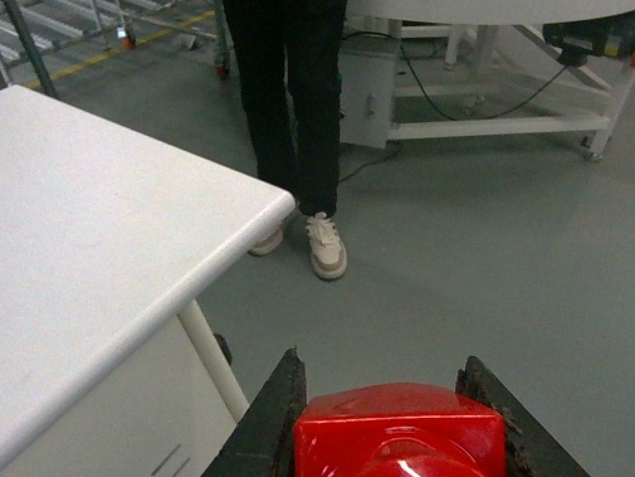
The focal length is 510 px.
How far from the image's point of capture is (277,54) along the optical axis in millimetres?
1358

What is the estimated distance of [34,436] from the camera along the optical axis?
34.2 centimetres

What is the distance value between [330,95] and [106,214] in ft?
2.850

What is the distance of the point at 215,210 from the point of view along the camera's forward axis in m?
0.495

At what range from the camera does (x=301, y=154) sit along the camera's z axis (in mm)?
1390

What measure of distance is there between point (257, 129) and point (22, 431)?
4.027ft

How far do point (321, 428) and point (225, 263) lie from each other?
1.282 feet

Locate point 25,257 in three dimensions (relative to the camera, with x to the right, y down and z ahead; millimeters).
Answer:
(-262, 18, 460)

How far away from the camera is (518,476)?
7.0cm

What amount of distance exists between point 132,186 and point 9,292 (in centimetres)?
15.9

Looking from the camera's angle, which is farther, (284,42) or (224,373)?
(284,42)

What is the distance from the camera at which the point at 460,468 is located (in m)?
0.062

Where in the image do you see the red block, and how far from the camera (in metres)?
(403, 463), 0.062 metres

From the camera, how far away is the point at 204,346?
662 millimetres

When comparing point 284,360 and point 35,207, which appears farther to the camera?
point 35,207

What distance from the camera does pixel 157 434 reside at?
2.060 feet

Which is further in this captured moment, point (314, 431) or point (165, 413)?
point (165, 413)

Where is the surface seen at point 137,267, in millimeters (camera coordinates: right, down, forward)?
(-156, 26, 442)
